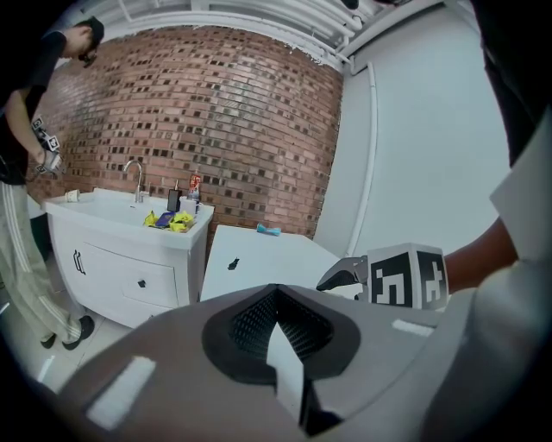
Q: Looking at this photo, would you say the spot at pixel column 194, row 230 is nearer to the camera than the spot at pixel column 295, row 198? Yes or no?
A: yes
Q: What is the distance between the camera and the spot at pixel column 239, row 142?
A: 30 inches
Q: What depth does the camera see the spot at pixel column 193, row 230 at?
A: 17 inches
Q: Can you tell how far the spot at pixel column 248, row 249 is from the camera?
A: 20 inches
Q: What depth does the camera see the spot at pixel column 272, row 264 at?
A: 17 inches
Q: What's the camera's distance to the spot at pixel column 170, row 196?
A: 25 inches
